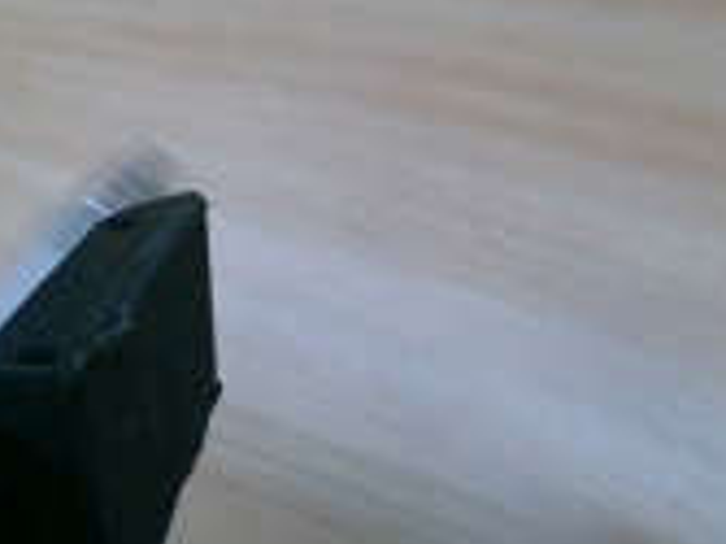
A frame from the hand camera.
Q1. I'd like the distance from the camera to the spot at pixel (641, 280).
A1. About 143 millimetres.

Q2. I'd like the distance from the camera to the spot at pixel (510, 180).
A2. About 154 millimetres.

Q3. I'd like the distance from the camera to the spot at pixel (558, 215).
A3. About 150 millimetres.

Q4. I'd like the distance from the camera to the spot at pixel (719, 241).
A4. About 146 millimetres.

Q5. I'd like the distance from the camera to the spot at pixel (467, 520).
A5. About 126 millimetres.

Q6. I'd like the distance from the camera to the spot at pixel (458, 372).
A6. About 137 millimetres.

